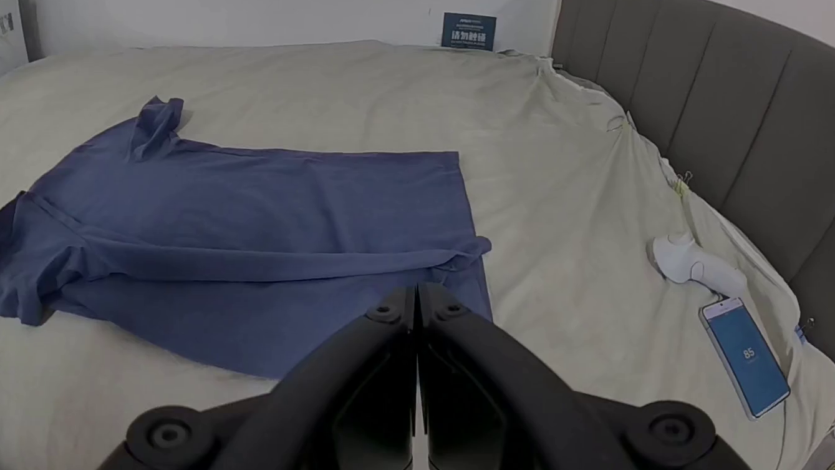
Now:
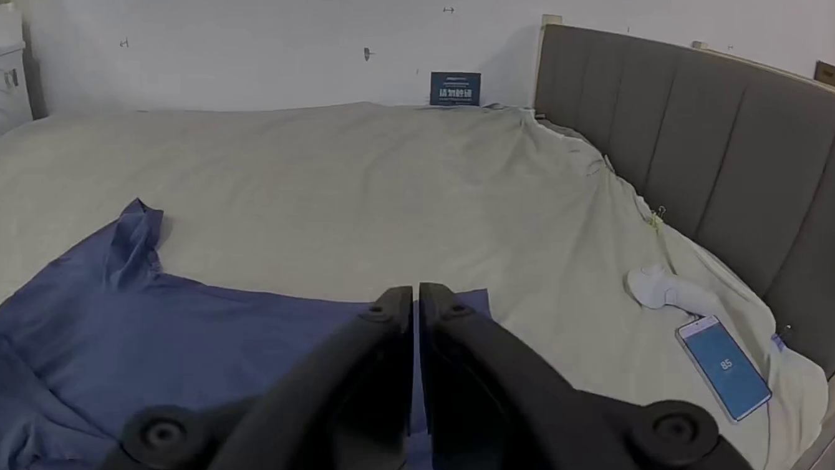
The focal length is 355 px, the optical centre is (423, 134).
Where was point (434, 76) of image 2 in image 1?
[447, 17]
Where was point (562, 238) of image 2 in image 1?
[583, 195]
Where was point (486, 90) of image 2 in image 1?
[501, 35]
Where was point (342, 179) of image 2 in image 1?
[343, 116]
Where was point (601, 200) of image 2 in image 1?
[623, 158]
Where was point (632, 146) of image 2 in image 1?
[657, 104]
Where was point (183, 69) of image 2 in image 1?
[183, 4]
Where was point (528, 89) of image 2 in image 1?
[546, 37]
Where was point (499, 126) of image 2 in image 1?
[514, 72]
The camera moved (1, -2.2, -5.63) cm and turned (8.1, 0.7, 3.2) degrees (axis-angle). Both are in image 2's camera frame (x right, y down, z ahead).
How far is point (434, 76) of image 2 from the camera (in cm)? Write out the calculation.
In image 1: (447, 17)
Lens distortion: small
Without the rotation = (447, 17) rotated by (-8.1, -0.7, -3.2) degrees = (437, 70)
Disparity in y = 70 - 76 = -6 px, too small to triangulate
Depth by eye ~ 121.7 cm
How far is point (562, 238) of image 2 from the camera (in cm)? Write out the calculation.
In image 1: (583, 195)
Lens distortion: too large to triangulate
Depth by eye ~ 49.7 cm
